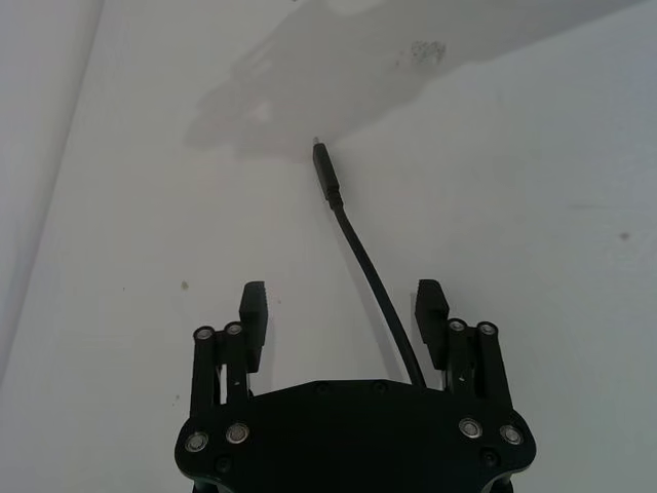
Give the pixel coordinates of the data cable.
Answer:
(361,252)

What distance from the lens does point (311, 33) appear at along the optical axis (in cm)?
25.3

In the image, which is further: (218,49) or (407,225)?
(218,49)

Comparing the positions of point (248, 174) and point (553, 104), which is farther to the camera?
point (248, 174)

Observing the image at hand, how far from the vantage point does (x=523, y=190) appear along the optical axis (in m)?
0.182

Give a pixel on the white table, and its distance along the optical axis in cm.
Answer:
[123,256], 28.6 cm

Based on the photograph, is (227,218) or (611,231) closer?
(611,231)

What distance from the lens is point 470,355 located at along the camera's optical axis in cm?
13.7

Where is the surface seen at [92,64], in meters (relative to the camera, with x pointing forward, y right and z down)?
(0.365, -0.214, -0.168)

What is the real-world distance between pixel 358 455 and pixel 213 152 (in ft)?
0.715

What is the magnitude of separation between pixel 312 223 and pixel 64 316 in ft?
0.724

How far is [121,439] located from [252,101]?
22.8 centimetres

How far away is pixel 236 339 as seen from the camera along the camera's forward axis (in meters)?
0.145

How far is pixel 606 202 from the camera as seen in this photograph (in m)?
0.169

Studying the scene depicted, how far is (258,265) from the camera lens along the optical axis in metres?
0.227

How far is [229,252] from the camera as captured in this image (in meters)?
0.238

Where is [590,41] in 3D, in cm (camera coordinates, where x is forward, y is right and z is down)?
(19.1, 12.6, -9.9)

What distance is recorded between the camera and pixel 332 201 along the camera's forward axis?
207mm

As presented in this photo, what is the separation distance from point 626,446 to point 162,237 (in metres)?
0.262
